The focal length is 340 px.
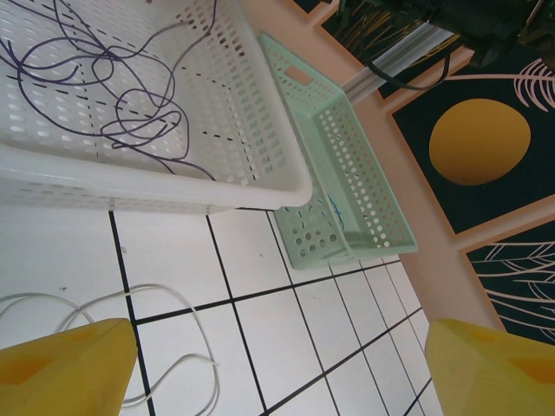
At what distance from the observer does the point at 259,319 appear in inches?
13.31

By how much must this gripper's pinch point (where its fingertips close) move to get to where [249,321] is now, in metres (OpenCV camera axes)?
(-0.027, 0.073, 0.233)

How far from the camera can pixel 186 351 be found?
265 millimetres

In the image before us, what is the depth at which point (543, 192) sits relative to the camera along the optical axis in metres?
0.622

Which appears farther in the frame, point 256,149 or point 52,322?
point 256,149

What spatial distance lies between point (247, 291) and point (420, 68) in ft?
2.236

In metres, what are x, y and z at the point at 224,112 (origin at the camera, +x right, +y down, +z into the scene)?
(-0.055, -0.104, 0.365)

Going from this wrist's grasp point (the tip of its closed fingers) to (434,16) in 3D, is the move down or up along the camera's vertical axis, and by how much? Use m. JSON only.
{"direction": "up", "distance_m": 0.165}

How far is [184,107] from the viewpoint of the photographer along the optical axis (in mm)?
387

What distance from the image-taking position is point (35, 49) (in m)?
0.281

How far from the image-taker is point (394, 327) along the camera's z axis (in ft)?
1.808

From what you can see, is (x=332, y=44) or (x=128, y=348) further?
(x=332, y=44)

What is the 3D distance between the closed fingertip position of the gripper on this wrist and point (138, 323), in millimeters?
190

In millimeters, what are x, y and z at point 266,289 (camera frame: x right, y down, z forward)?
(-10, 85, 365)

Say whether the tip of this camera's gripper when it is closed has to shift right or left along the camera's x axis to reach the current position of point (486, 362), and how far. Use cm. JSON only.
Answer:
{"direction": "right", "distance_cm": 4.1}

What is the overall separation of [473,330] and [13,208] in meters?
0.259

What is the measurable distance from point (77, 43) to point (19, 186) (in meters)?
0.203

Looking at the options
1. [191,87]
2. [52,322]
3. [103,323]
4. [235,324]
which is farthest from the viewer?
[191,87]

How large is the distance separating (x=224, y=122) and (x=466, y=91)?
23.15 inches

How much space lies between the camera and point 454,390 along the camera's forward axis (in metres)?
0.081

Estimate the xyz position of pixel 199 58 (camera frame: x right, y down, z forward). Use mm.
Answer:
(-88, -173, 390)

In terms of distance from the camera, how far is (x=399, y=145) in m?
0.787

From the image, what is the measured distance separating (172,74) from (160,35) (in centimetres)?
6.2

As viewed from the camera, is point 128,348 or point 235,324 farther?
point 235,324

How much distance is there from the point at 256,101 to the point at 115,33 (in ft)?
0.568

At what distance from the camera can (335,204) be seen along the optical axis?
0.587 metres

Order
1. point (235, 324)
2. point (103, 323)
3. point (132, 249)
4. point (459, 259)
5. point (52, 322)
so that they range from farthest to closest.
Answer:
1. point (459, 259)
2. point (235, 324)
3. point (132, 249)
4. point (52, 322)
5. point (103, 323)
